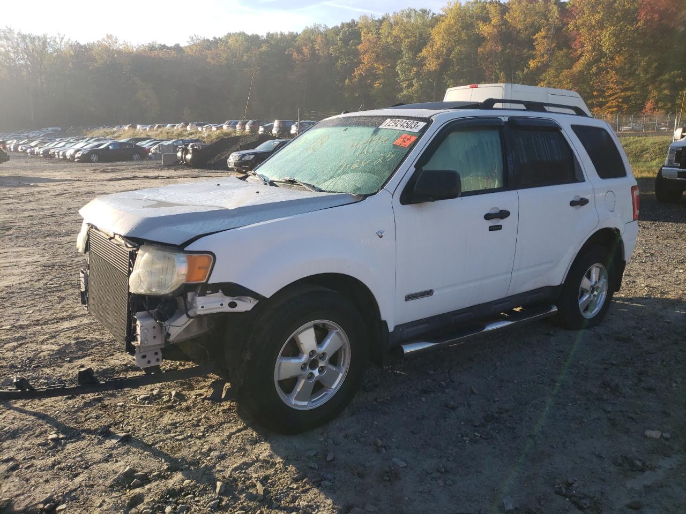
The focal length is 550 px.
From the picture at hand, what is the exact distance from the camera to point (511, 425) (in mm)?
3602

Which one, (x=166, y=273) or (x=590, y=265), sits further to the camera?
(x=590, y=265)

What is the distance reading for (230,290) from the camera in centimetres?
298

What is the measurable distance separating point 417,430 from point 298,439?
0.77 m

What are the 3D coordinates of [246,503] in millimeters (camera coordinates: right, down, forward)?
(-496, 1266, 2809)

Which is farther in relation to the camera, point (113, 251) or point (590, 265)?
point (590, 265)

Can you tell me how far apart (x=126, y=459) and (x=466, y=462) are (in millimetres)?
1966

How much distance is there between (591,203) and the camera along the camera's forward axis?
4977mm

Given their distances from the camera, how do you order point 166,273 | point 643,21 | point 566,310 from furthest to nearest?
point 643,21 → point 566,310 → point 166,273

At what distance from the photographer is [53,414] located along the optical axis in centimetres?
363

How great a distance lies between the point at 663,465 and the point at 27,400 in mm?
4026

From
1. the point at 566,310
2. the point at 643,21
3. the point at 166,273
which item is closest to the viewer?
the point at 166,273

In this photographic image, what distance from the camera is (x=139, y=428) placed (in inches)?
137

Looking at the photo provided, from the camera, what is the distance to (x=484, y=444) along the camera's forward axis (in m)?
3.39

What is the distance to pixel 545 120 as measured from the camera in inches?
189

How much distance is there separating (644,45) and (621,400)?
214ft

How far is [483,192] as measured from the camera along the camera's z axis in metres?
4.16

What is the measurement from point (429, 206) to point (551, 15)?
264ft

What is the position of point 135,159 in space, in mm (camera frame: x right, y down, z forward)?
(-14582, -6847, 38531)

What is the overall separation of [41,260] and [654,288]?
8.26 metres

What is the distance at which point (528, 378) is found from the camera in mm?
4305

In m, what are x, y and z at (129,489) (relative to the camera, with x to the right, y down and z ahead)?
(-1.13, 1.23, 2.89)

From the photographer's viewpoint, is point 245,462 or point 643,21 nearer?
point 245,462
